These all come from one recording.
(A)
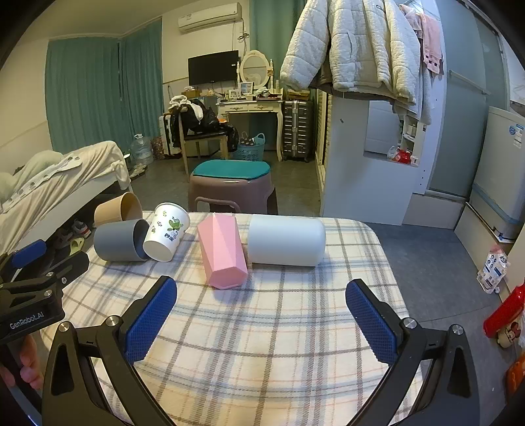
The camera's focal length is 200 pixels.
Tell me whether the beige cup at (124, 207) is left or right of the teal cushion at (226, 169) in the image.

left

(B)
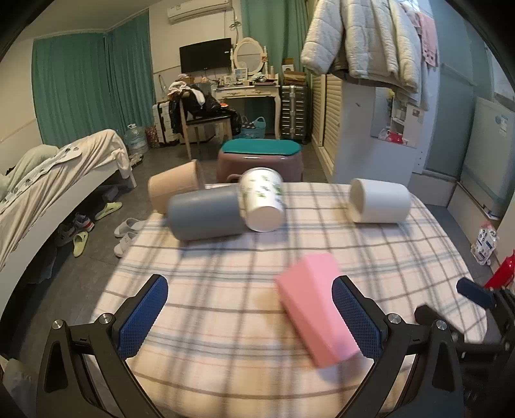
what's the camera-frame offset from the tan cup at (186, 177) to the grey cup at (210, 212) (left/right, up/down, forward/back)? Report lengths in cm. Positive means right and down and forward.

(5.0, 5.9, -4.9)

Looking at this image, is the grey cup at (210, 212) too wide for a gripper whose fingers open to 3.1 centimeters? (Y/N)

Y.

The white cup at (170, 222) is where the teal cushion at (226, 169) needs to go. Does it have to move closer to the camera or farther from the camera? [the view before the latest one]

closer

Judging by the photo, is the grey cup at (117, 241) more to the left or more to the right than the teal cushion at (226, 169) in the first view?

left

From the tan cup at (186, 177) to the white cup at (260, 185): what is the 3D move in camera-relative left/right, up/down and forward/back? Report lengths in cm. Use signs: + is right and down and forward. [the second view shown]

(11.7, 1.7, -1.6)

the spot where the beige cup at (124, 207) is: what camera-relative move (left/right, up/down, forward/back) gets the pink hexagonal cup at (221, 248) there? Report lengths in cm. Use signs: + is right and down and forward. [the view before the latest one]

(-23.8, -6.2, 10.0)

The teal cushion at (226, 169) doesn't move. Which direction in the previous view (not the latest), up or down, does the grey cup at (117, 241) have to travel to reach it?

up

